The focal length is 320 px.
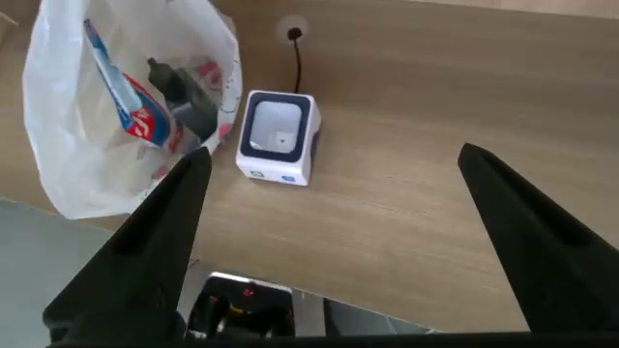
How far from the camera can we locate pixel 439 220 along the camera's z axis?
40.6 centimetres

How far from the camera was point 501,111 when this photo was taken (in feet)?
1.451

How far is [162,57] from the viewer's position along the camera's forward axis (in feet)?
1.645

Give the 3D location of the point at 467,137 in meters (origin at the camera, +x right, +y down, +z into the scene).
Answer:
(0.221, -0.047, 0.436)

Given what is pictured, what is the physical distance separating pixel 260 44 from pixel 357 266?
38.3 cm

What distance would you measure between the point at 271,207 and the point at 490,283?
29.1 centimetres

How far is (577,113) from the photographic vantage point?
16.87 inches

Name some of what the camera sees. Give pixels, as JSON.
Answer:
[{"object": "bag", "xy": [58, 115]}, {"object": "scanner", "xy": [276, 135]}]

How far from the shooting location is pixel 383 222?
412mm

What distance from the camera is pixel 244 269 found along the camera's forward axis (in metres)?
0.413

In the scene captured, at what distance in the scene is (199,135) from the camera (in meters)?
0.480

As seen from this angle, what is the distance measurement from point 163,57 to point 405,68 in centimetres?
38.0

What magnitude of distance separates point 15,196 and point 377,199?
548mm

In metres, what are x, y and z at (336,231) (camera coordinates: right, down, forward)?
(0.037, 0.078, 0.414)

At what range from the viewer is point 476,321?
0.373 m
